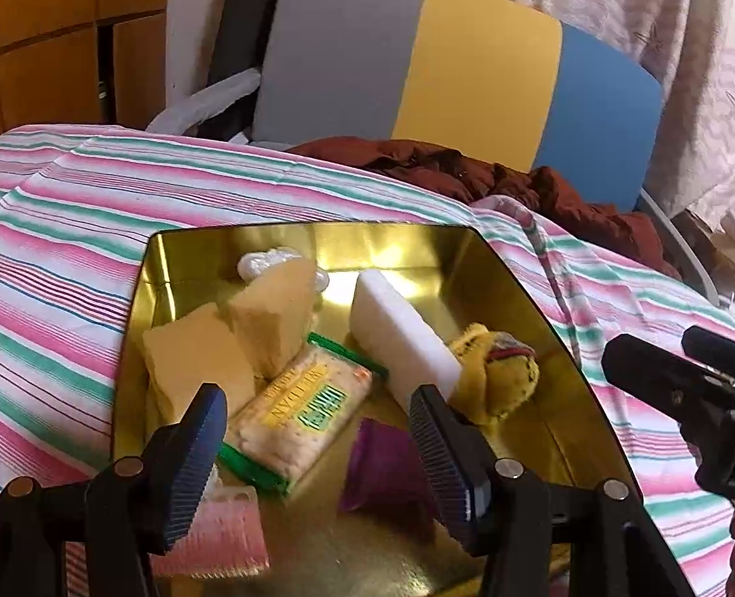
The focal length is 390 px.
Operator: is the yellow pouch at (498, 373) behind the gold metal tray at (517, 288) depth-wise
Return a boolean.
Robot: false
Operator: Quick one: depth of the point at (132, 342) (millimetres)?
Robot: I'd estimate 191 millimetres.
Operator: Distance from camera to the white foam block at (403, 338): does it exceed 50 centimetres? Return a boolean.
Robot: false
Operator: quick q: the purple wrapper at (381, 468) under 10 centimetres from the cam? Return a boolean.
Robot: false
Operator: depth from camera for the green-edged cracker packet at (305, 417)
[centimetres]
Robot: That's 20.4 centimetres.
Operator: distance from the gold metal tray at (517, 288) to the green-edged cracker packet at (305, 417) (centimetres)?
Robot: ~18.7 centimetres
